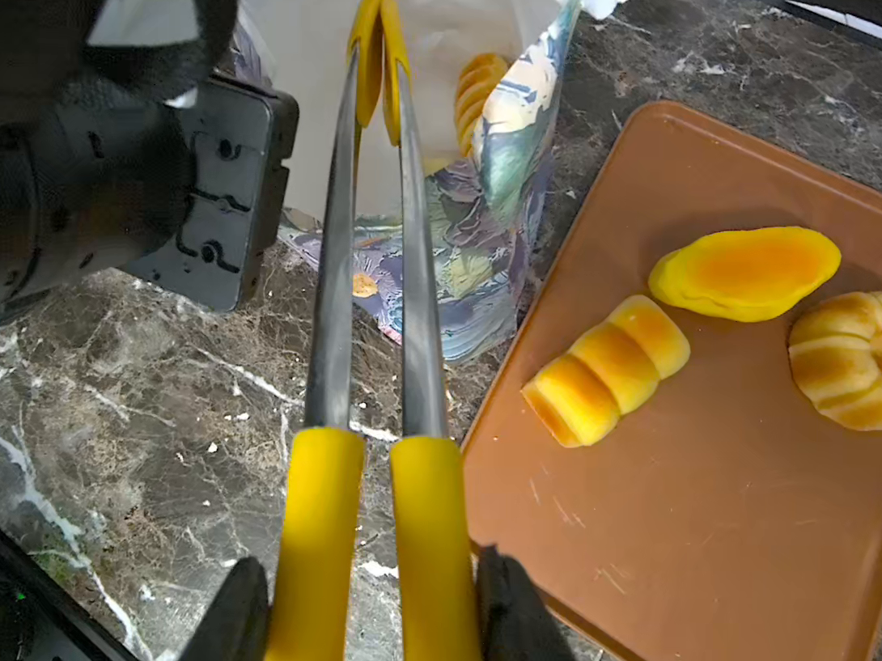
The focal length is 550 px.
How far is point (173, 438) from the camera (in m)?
0.415
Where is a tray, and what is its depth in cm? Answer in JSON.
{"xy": [693, 568], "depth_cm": 36.3}
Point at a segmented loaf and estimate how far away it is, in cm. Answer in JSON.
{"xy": [608, 370], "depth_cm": 33.5}
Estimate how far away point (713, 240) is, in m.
0.396
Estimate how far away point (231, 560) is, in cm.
38.8
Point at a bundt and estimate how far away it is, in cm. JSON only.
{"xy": [876, 362], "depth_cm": 36.5}
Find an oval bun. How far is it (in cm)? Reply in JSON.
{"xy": [747, 273], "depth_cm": 37.9}
